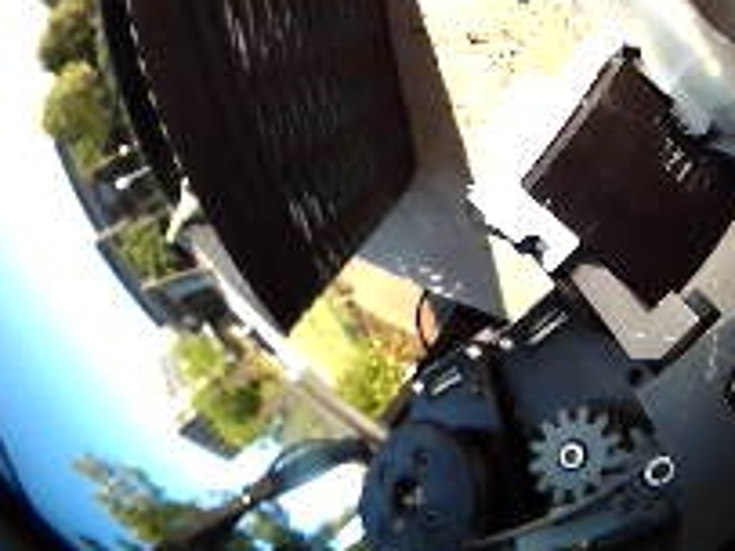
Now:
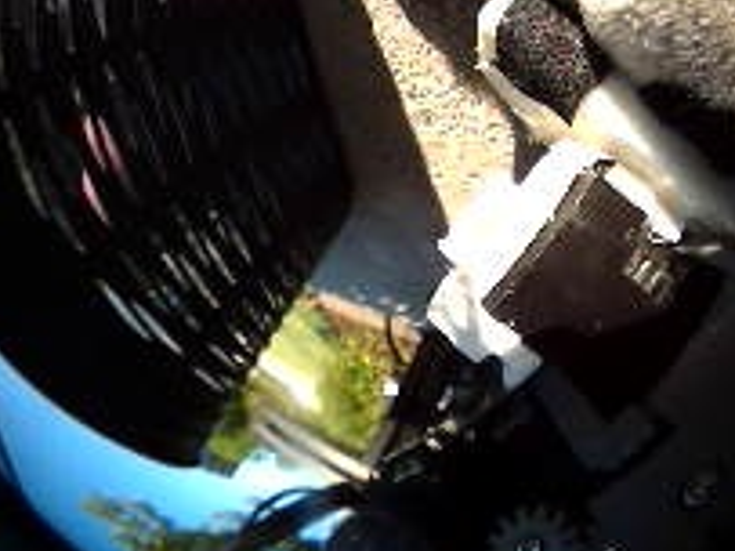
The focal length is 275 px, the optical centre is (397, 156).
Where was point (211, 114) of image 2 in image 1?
[347, 109]
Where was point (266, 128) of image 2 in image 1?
[371, 121]
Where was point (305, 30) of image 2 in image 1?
[394, 61]
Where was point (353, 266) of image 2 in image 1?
[401, 237]
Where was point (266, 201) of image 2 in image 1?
[367, 164]
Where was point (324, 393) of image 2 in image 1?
[343, 387]
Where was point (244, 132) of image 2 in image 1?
[361, 122]
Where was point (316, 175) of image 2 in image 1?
[394, 155]
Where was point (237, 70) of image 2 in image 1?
[359, 86]
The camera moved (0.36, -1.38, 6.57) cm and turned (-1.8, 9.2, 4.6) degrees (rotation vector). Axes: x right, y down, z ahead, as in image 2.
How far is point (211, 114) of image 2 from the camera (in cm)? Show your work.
In image 1: (347, 109)
Lens distortion: too large to triangulate
Estimated depth ~ 7.2 cm
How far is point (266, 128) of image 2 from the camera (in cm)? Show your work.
In image 1: (371, 121)
Lens distortion: too large to triangulate
Estimated depth ~ 9.2 cm
